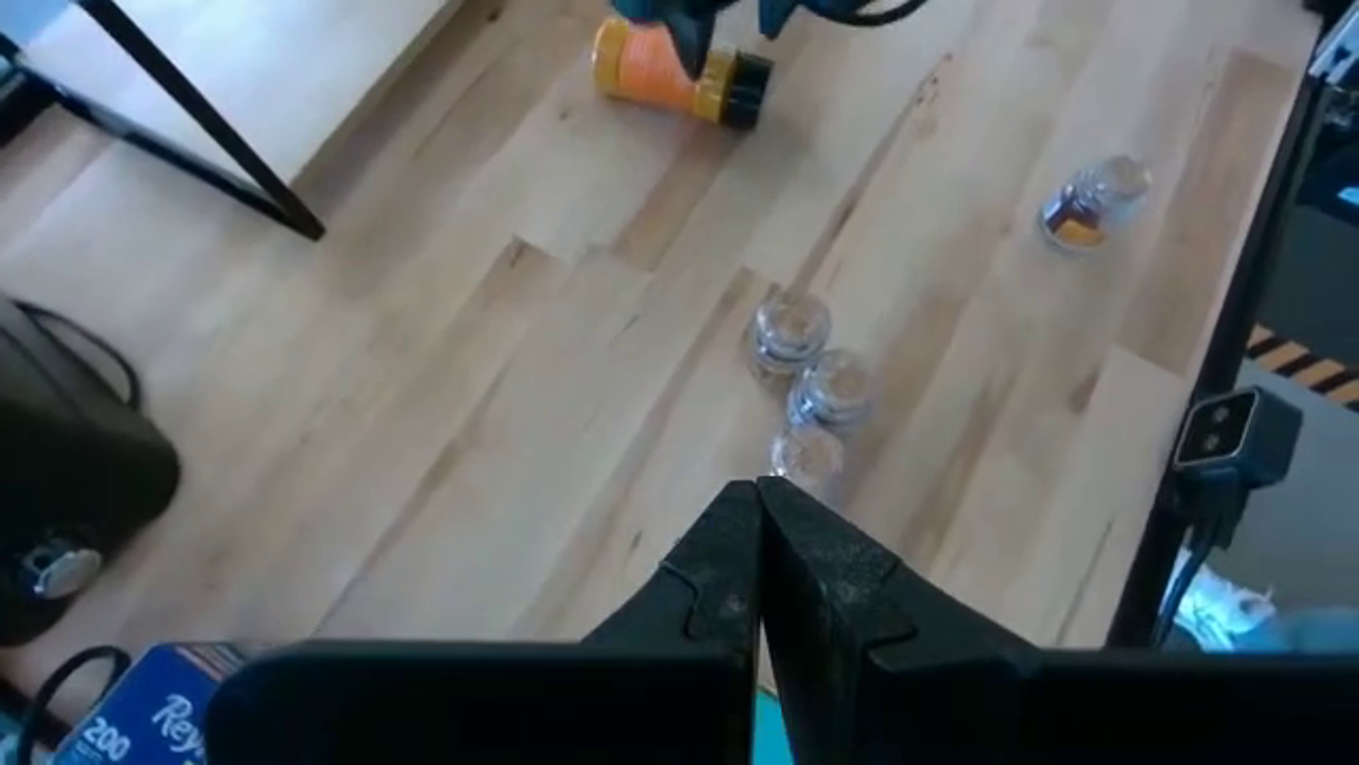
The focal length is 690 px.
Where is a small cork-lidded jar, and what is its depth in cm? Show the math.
Position in the image: (833, 389)
Edge pixels: (797, 381), (871, 400)
Size in pixels = sqrt((871 - 797)**2 + (400 - 381)**2) = 76 px
True size ~ 3.9 cm
Distance from the camera = focal length * true size / size in pixels = 690 * 3.9 / 76 = 35.4 cm
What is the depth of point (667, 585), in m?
0.069
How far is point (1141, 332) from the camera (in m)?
0.421
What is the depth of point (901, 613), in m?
0.063
